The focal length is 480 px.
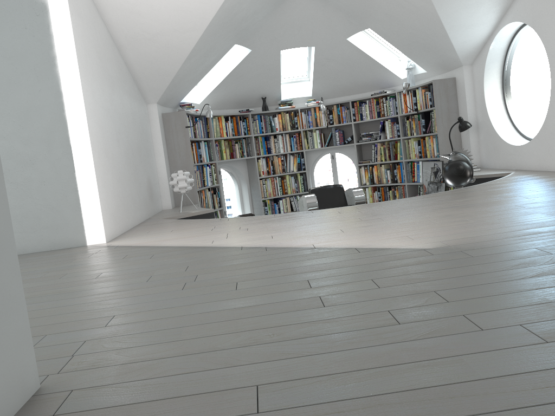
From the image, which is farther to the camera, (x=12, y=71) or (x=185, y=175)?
(x=185, y=175)

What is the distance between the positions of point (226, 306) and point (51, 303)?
3.19 ft

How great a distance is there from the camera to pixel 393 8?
6.05 meters

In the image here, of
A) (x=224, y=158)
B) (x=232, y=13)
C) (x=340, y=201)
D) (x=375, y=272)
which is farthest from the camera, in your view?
(x=224, y=158)

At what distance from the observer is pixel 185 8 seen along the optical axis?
497 cm

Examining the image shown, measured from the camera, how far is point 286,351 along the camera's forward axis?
1394 mm

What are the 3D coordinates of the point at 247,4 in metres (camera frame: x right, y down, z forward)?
(-0.35, -2.24, 5.68)

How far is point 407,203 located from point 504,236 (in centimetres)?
170

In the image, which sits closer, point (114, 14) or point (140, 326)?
point (140, 326)

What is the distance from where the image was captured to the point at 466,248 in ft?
7.66

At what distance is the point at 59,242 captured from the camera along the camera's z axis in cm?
411

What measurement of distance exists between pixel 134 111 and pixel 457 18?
159 inches

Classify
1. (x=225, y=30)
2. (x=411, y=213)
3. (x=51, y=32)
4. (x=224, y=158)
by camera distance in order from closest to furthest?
(x=411, y=213), (x=51, y=32), (x=225, y=30), (x=224, y=158)

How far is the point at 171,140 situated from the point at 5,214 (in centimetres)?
575

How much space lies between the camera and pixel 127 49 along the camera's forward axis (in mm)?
5454

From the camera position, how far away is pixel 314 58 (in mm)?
8071

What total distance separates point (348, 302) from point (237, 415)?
0.77 m

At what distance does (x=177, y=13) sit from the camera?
5.03 m

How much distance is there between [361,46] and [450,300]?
668cm

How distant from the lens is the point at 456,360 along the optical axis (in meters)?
1.21

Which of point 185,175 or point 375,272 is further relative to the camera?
point 185,175

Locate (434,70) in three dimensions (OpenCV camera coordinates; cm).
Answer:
(243, -190, 744)

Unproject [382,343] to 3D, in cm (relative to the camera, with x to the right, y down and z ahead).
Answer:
(30, 43, 136)
